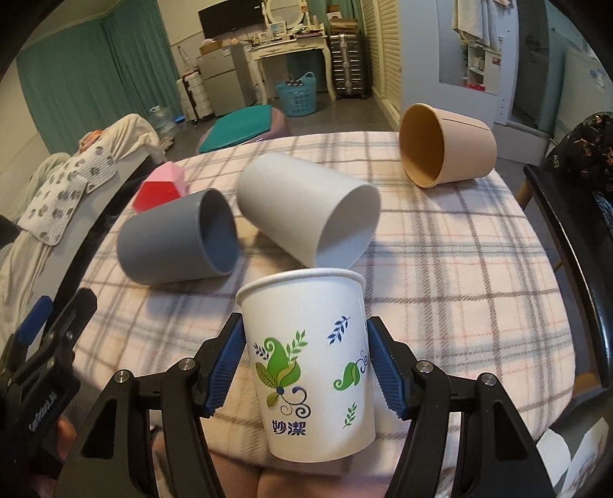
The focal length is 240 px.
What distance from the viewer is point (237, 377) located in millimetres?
140

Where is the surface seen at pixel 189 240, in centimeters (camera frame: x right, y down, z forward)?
(-7.9, -1.2, 14.6)

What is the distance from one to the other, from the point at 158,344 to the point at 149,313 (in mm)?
36

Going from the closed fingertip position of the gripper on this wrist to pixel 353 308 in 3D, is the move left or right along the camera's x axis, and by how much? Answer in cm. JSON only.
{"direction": "right", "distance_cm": 1.8}

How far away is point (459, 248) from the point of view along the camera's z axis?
17.1 centimetres

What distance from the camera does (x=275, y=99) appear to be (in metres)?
2.167

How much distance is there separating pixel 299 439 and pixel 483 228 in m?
0.224

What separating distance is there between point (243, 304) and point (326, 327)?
0.040m

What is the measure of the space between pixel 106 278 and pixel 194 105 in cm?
276.3

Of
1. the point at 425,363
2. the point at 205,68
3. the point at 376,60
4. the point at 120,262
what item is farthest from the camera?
the point at 205,68

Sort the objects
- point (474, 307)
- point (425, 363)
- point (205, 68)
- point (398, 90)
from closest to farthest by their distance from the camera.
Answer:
point (425, 363) < point (474, 307) < point (398, 90) < point (205, 68)

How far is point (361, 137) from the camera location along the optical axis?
0.304m

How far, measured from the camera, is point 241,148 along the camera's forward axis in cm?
34.6

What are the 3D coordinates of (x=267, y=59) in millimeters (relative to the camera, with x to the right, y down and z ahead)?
(-403, -2030, 1775)

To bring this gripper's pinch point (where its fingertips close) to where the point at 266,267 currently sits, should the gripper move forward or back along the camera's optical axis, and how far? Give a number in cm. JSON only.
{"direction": "forward", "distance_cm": 6.4}

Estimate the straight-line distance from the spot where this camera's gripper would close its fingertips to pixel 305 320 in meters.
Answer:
0.045

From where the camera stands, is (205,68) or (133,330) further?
(205,68)

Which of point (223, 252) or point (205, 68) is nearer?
point (223, 252)

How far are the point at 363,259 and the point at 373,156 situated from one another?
160 mm

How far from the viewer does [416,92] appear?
0.898m

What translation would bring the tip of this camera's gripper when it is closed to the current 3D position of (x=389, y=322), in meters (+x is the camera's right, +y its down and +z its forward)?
(0.054, 0.007, 0.018)

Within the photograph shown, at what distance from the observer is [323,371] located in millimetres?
80

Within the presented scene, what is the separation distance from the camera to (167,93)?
219.3 centimetres

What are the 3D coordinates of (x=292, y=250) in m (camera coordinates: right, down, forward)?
(-0.009, -0.005, 0.154)

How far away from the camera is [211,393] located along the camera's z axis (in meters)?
0.063

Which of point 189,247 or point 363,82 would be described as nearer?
point 189,247

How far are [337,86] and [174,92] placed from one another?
2.149 metres
